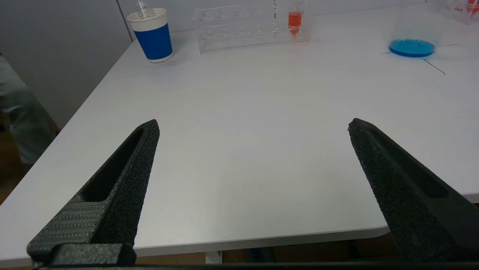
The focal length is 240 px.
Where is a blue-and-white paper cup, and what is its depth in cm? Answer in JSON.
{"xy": [150, 27], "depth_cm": 47.4}
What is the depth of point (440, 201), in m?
0.071
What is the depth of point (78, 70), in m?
0.807
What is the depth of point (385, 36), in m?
0.496
